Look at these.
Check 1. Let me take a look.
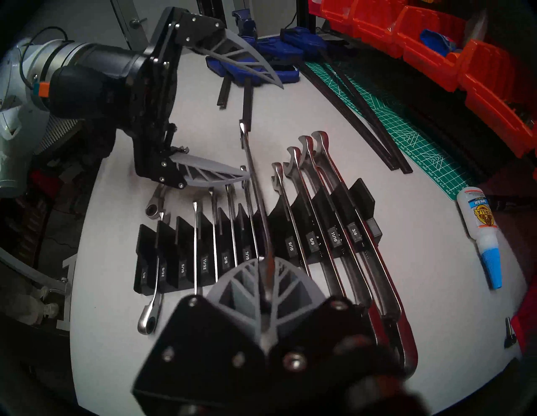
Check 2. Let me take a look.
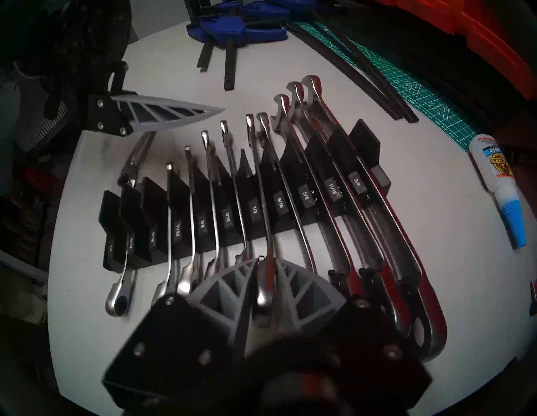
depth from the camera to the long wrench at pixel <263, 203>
approx. 13.8 cm
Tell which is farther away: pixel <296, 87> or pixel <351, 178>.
pixel <296, 87>
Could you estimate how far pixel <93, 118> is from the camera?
approx. 11.7 cm
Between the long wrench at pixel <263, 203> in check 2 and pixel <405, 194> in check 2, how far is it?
approx. 11.5 cm
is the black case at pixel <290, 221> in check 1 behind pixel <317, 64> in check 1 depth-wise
no
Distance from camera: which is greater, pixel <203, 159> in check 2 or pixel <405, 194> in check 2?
pixel <203, 159> in check 2
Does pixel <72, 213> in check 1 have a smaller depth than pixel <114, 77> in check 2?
no
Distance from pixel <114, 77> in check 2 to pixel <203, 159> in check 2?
approx. 10.2 cm
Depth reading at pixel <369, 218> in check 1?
approx. 17.1 cm
